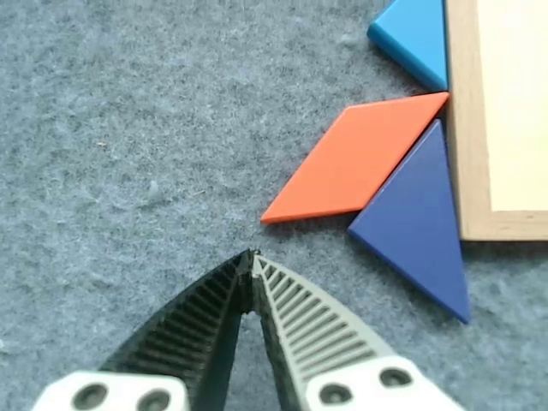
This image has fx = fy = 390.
What's the camera depth reading for the spot at pixel [321, 182] (inches)? Digits only.
Answer:
5.0
Determine whether the spot at pixel [306, 348] or the spot at pixel [434, 158] is closer to the camera.
Answer:
spot at pixel [306, 348]
Estimate the distance between the camera and the orange parallelogram located at [360, 162]. (in inches) Digits only.
Answer:
5.0
What's the straight distance from the spot at pixel [434, 158] over to the orange parallelogram located at [360, 162] (inches)? Digits only.
Answer:
0.9
For this image, determine the depth of the spot at pixel [462, 17]. (in inches) Digits only.
Answer:
5.0
Does the spot at pixel [456, 36] fall at a range of less than 2 in from the camera? Write 1 for yes and 0 for no.
Answer:
0
